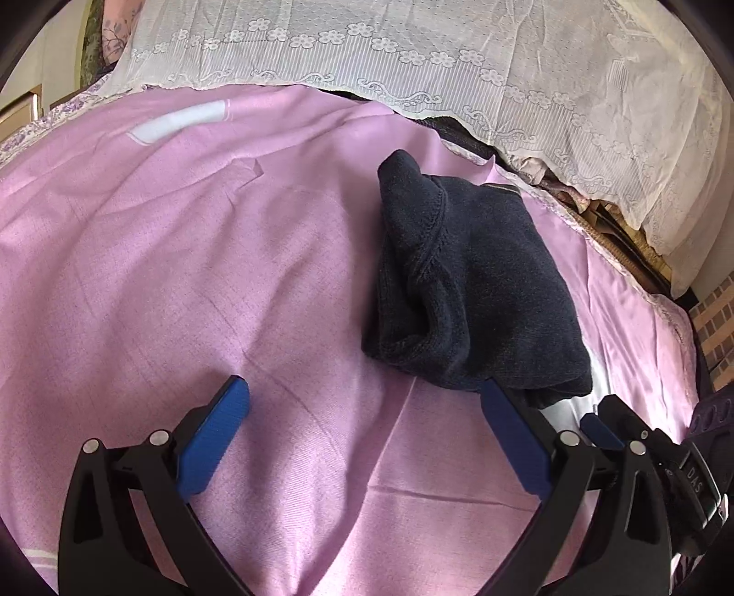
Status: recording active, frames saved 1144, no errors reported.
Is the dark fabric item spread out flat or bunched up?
Bunched up
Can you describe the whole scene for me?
A dark, soft piece of fabric lies bunched on a pinkish-purple cloth that covers most of the view. Behind it hangs a white lace cloth with a floral pattern. Two black gripper fingers with blue pads reach in from the bottom of the photo.
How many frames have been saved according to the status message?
The status message says 1144 frames have been saved.
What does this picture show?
It shows a gripper with blue pads facing a dark cloth item that rests on a pinkish-purple sheet.
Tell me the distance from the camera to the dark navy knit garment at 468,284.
roughly 16.5 cm
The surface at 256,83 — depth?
roughly 41.0 cm
